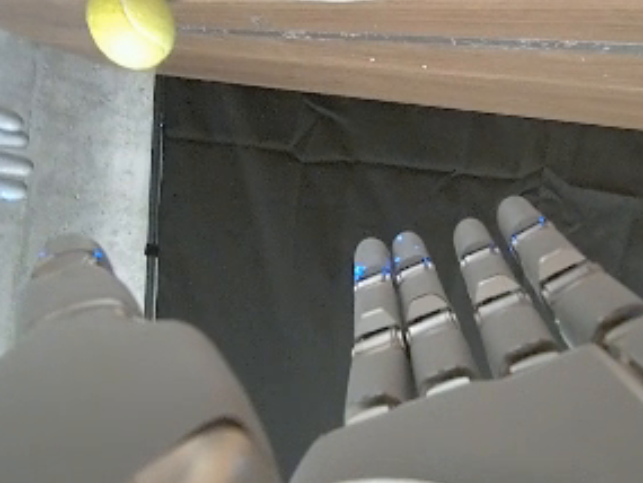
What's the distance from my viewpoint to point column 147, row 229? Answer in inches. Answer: 43 in
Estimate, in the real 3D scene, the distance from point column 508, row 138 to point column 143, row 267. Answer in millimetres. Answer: 781 mm
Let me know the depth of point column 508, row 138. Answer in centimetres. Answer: 63 cm
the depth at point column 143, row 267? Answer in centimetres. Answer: 109 cm
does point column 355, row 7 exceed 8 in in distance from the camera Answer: yep
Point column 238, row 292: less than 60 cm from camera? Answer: nope
